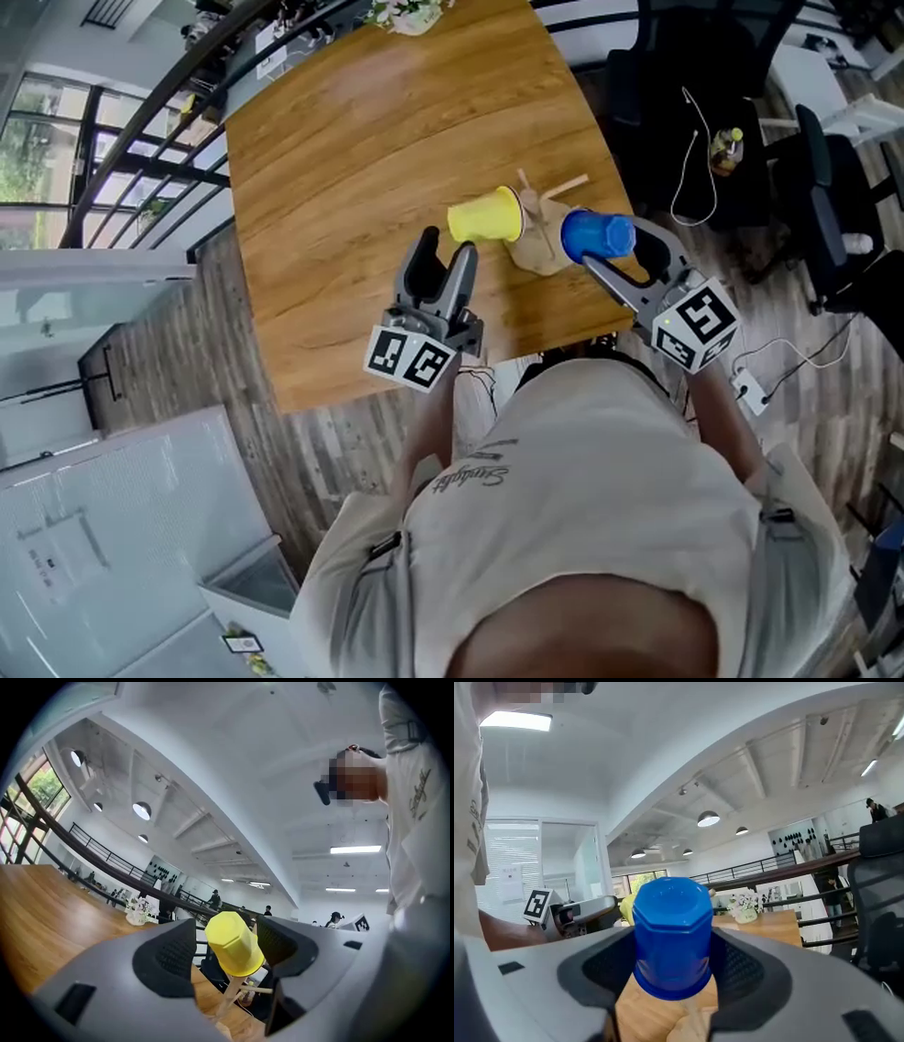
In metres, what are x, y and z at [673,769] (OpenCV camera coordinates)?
(-0.053, -0.965, 1.279)

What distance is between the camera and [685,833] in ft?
22.269

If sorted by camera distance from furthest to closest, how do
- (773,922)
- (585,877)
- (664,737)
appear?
(585,877), (664,737), (773,922)

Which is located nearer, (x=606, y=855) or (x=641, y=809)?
(x=641, y=809)

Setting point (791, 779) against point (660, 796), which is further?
point (791, 779)

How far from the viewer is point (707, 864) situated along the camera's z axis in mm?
7273

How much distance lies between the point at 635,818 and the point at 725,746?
5.036 ft

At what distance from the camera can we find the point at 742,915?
71.6cm

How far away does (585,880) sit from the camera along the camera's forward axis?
2.037 m

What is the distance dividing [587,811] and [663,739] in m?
1.770

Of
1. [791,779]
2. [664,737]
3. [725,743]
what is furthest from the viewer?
[791,779]

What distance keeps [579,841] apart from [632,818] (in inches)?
41.75

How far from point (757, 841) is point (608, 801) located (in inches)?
240.19

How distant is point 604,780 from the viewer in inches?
95.97

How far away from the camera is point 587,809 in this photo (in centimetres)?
214.4

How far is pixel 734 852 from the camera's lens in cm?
644.6

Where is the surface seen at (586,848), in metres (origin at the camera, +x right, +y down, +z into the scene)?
(-1.618, -0.225, 2.137)

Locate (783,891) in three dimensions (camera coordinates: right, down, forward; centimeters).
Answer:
(441.2, 123.8, 499.4)

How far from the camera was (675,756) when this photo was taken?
4.127 feet

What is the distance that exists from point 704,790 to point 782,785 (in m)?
3.542

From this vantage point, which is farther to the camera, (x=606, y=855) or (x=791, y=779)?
(x=791, y=779)

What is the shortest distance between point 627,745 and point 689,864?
21.541 ft

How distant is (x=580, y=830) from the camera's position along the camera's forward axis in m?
2.082
